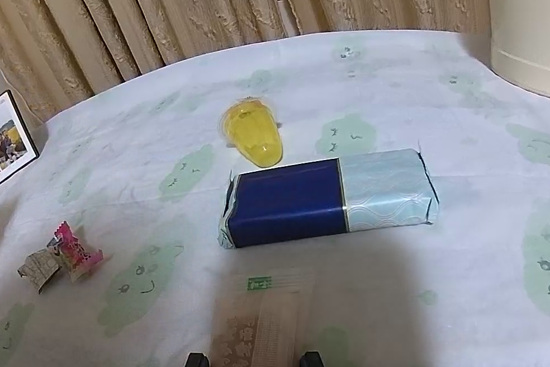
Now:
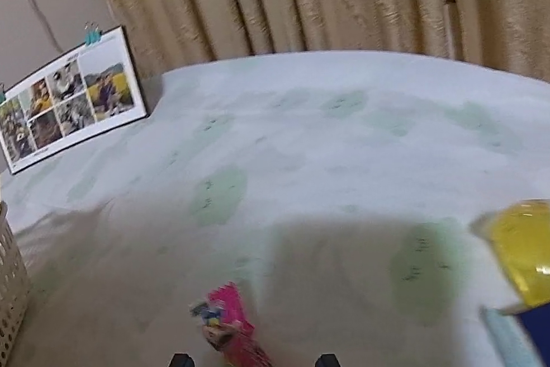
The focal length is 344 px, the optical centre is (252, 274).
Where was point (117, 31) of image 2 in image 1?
[5, 94]
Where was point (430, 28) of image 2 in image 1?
[265, 25]
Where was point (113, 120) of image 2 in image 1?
[13, 165]
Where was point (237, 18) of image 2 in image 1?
[108, 60]
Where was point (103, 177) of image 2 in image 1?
[9, 204]
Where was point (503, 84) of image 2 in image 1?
[286, 47]
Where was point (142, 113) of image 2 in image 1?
[33, 155]
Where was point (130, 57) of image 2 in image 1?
[17, 113]
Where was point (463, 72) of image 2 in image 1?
[254, 50]
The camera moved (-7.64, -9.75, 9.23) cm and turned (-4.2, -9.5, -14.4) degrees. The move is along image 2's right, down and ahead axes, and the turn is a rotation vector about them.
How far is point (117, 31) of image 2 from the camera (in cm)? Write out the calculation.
In image 1: (5, 94)
Lens distortion: too large to triangulate
Estimated depth ≈ 35.2 cm
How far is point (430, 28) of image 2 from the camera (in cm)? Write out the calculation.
In image 1: (265, 25)
Lens distortion: too large to triangulate
Estimated depth ≈ 50.6 cm
